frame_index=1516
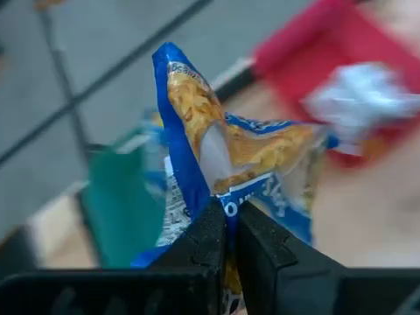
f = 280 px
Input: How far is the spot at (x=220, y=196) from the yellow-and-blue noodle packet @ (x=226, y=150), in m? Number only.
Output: 0.017
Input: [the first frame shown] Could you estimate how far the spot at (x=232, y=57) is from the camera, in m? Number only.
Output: 1.462
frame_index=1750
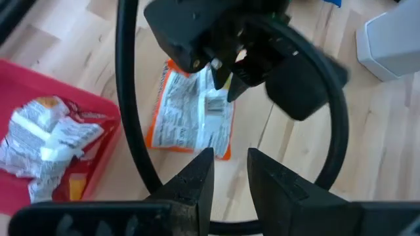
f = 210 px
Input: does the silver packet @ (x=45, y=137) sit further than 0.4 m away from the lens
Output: no
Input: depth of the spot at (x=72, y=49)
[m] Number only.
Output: 0.279
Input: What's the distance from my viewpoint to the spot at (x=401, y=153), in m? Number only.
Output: 0.386
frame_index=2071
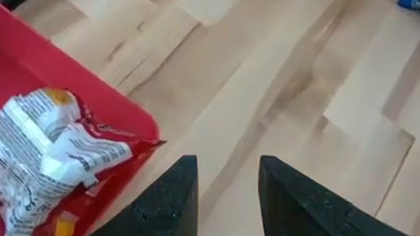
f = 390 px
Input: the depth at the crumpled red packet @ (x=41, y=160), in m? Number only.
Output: 0.222
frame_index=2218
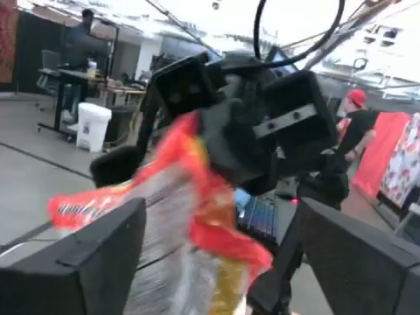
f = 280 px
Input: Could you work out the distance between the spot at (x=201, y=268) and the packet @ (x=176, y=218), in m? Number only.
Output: 0.027
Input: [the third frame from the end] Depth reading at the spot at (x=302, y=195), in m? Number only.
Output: 0.061
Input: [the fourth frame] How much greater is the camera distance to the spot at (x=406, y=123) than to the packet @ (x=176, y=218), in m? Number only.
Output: 4.437
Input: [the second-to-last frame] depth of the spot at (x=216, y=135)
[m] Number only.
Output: 0.337
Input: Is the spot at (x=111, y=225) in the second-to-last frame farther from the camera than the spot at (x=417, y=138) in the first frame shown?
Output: no
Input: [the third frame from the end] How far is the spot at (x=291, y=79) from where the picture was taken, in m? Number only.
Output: 0.140
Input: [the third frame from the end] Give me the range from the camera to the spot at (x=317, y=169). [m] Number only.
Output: 0.338
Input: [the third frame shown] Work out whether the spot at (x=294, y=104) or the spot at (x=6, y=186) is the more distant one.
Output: spot at (x=294, y=104)
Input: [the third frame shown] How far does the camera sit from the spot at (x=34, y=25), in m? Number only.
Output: 0.331
